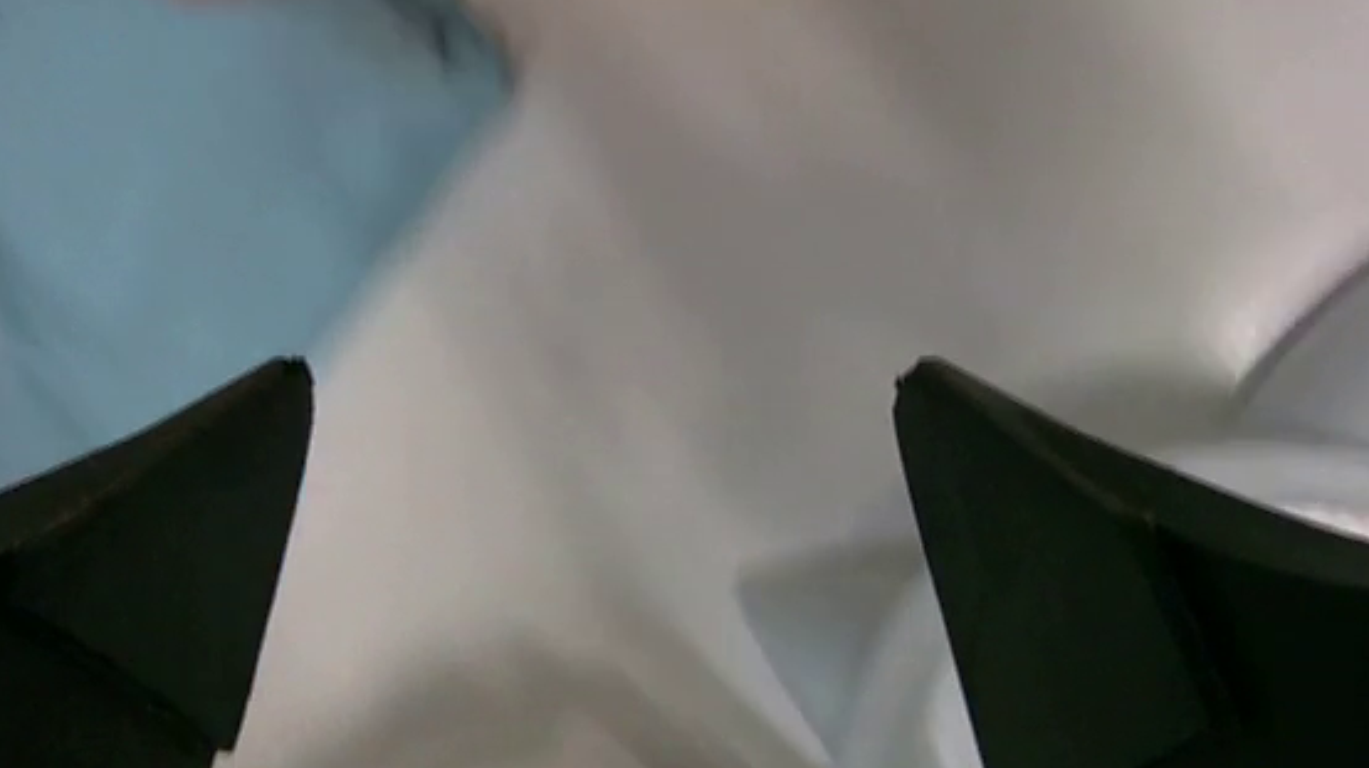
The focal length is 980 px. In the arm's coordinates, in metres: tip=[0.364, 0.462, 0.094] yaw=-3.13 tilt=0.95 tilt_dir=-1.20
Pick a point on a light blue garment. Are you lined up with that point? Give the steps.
Light blue garment: at (117, 183)
Where the gripper would land, going straight down: (784, 332)
Offset right in the picture: about -0.207 m
Offset up in the picture: about 0.041 m
Picture right, in the arm's axes = (cos(yaw), sin(yaw)) = (cos(-3.13), sin(-3.13)) = (-1.000, -0.012)
Picture up, in the arm's axes = (-sin(yaw), cos(yaw)) = (0.012, -1.000)
Move = offset right * picture right + offset up * picture up = -0.207 * (-1.000, -0.012) + 0.041 * (0.012, -1.000) = (0.207, -0.039) m
Target = tip + move = (0.364, 0.462) + (0.207, -0.039) = (0.571, 0.423) m
Distance to move = sqrt(0.207^2 + (-0.039)^2) = 0.211 m
Lined up (within 0.02 m)? 0.211 >= 0.02, so no
